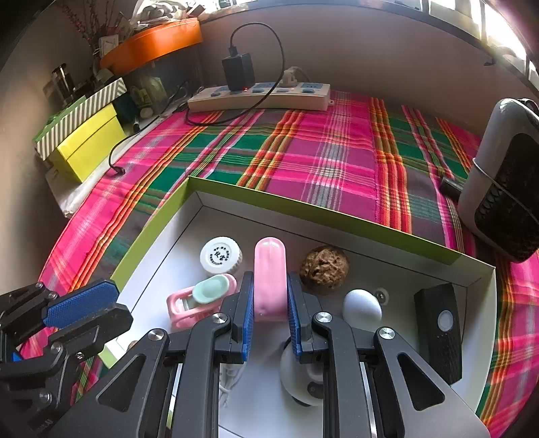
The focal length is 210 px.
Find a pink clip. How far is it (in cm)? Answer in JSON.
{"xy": [270, 254], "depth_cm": 11.6}
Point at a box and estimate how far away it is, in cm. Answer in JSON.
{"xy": [161, 263], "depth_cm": 14.9}
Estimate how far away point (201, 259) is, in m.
0.126
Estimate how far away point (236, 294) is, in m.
0.099
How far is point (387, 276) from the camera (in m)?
0.119
